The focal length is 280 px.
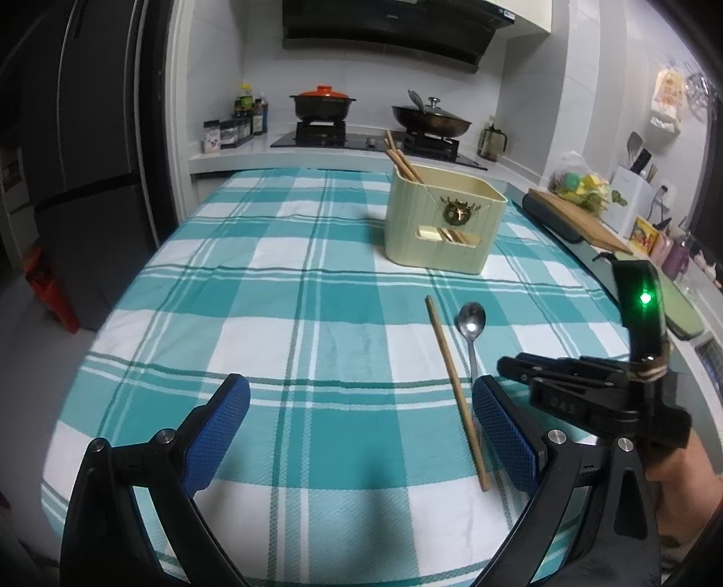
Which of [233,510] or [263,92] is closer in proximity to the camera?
[233,510]

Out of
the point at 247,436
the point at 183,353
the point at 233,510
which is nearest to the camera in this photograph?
the point at 233,510

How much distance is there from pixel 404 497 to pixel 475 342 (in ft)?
0.623

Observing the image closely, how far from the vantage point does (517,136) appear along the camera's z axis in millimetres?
955

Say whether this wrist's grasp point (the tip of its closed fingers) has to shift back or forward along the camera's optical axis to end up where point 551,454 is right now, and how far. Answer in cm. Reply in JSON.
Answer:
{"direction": "back", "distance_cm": 7.2}

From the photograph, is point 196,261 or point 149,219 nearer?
point 196,261

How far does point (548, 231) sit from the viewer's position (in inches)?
24.65

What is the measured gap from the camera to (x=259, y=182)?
2.072 feet

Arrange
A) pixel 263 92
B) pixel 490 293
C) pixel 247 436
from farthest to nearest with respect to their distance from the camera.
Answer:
pixel 263 92, pixel 490 293, pixel 247 436

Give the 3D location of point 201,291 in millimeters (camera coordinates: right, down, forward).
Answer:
(-196, -9, 308)

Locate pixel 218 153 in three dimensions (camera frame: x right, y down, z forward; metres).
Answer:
(-0.438, -0.454, 0.707)

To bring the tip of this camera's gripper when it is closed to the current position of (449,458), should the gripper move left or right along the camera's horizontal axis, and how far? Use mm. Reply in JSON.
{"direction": "right", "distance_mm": 73}

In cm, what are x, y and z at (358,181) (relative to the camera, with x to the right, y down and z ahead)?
(-0.3, -30.7, 68.3)

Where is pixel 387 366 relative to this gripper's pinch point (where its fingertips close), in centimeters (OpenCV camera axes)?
(2.7, 2.9, 12.8)

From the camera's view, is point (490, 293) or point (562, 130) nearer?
point (490, 293)

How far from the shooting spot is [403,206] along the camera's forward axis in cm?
34.7

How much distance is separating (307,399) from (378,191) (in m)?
0.545

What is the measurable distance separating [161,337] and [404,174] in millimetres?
396

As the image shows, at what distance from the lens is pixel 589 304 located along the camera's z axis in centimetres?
38.0

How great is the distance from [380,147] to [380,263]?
0.642m

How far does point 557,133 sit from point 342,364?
113.2cm

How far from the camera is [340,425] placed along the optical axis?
20.8 cm

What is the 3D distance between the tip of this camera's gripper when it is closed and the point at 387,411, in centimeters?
11.2

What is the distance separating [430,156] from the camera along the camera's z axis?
849 millimetres

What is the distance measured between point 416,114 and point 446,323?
841 mm

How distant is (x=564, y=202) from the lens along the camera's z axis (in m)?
0.657

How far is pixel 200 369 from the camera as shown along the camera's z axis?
0.746 ft
